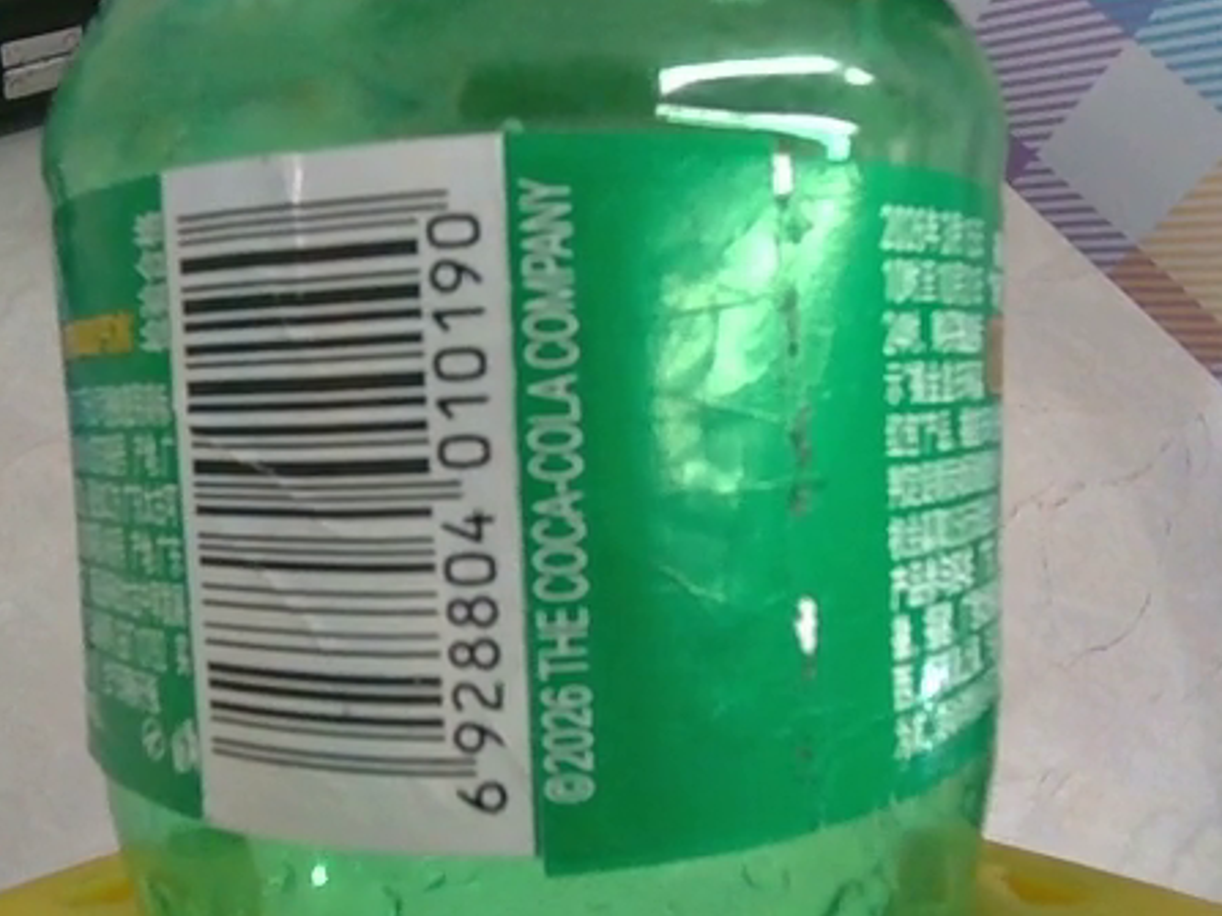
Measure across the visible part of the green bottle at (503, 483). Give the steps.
True size: about 6.0 cm
Opposite edges: (77, 483), (996, 483)
Size in pixels = 996 - 77 = 919 px
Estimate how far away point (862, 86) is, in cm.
6.1
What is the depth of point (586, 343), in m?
0.056
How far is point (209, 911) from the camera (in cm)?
6.4
